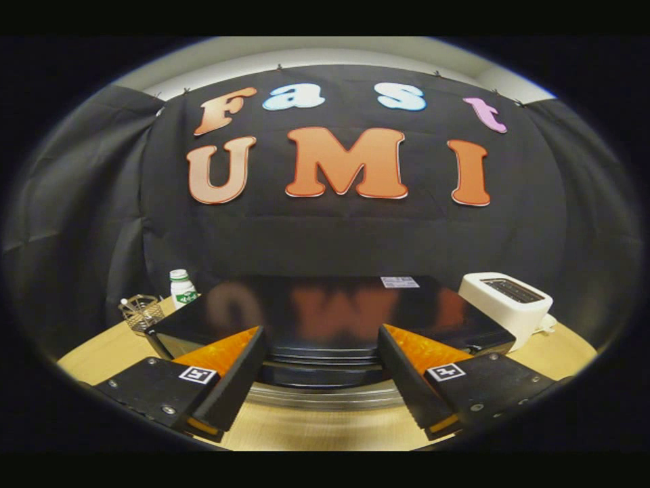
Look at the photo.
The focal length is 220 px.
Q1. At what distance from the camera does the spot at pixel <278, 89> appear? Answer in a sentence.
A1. I'd estimate 22 inches.

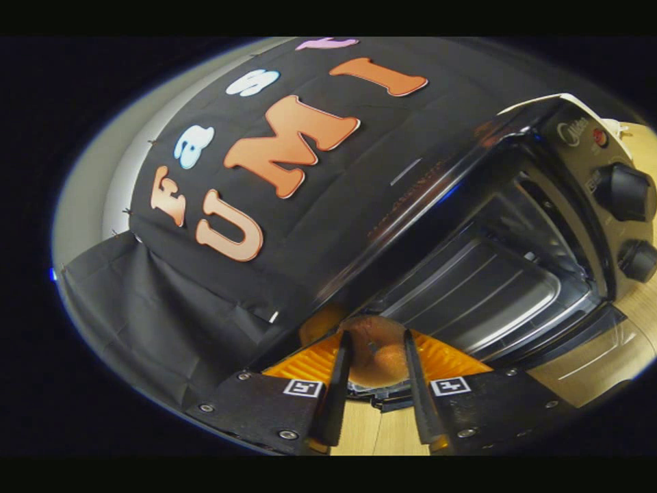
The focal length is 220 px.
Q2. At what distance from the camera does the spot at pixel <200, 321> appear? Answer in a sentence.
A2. I'd estimate 33 inches.

